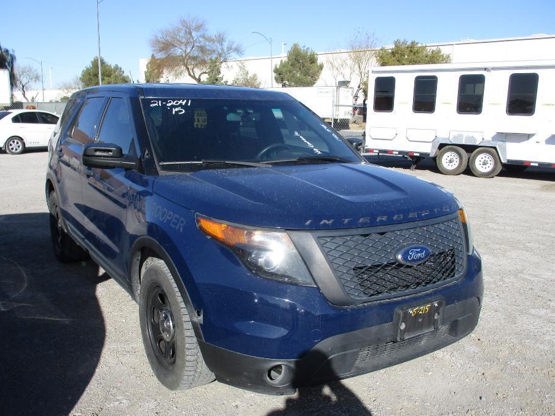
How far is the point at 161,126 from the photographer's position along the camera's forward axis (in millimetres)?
3671

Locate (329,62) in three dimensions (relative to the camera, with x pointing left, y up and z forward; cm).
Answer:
(-533, 1508, 5420)

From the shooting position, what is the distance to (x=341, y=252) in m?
2.61

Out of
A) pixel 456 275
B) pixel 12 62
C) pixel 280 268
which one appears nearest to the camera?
pixel 280 268

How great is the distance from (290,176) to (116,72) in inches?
2533

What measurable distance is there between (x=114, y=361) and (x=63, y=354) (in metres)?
0.39

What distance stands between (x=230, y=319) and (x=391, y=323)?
0.82 meters

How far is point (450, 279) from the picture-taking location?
2979 millimetres

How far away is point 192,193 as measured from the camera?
2.96 m

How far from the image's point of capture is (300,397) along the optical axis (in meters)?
3.16

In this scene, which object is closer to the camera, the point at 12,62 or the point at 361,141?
the point at 361,141

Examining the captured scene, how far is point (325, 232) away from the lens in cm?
261

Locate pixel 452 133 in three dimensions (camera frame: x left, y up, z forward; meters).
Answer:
(-4.73, 2.03, 14.23)

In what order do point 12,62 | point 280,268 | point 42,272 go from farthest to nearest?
point 12,62 → point 42,272 → point 280,268

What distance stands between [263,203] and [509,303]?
122 inches

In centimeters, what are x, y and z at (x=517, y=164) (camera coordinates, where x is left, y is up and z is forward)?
(-599, 109, 1320)

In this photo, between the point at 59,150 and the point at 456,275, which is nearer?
the point at 456,275

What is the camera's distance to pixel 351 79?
5233 centimetres

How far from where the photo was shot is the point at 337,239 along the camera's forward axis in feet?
8.61

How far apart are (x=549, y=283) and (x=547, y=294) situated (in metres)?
0.37

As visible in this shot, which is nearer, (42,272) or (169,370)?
(169,370)

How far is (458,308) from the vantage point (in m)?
2.98

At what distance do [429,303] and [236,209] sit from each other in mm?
1144
